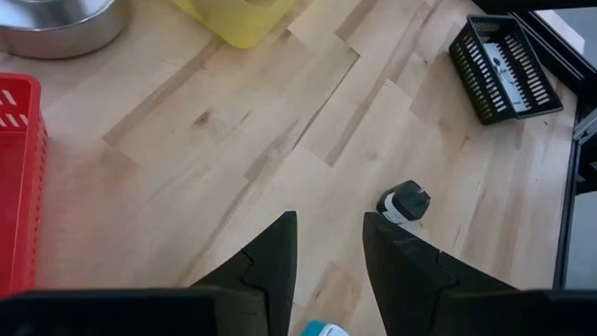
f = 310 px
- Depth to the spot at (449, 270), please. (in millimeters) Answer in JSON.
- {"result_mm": 64}
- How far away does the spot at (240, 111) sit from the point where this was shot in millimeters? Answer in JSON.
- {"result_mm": 300}
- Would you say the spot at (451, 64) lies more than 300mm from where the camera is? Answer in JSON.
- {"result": true}
